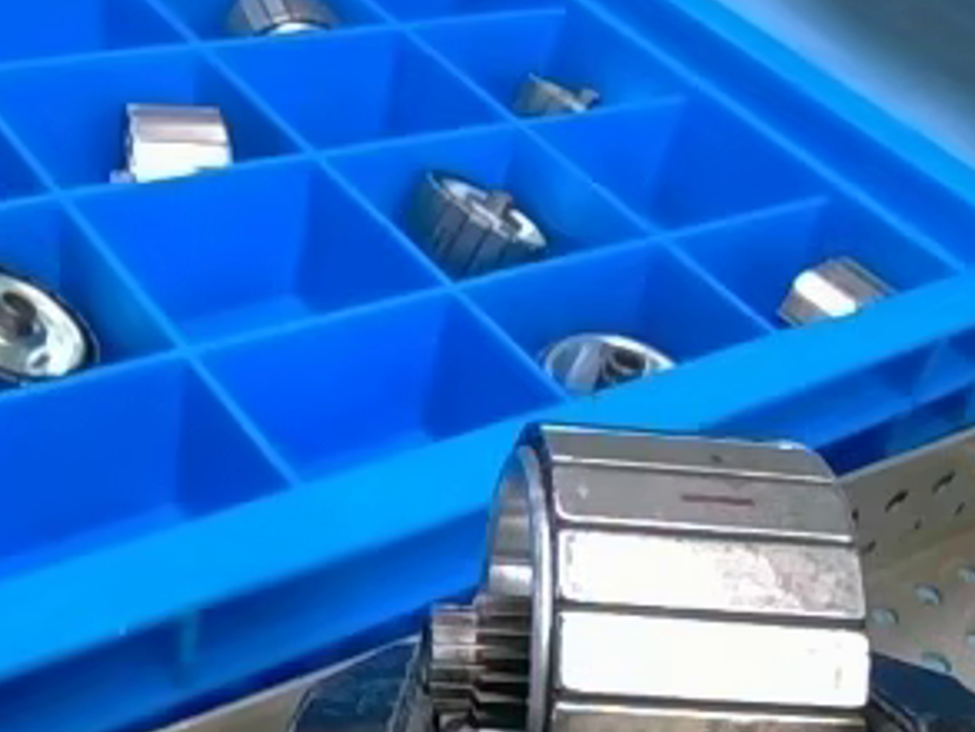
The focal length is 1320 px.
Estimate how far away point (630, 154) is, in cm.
33.1
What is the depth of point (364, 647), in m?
0.194
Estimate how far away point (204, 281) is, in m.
0.277
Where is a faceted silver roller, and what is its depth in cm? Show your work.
Position in the image: (683, 663)
Opposite edges: (430, 666), (869, 674)
Size in pixels = sqrt((869 - 430)**2 + (674 - 666)**2) = 439 px
Actual size ~ 3.1 cm
Depth = focal length * actual size / size in pixels = 1320 * 3.1 / 439 = 9.3 cm
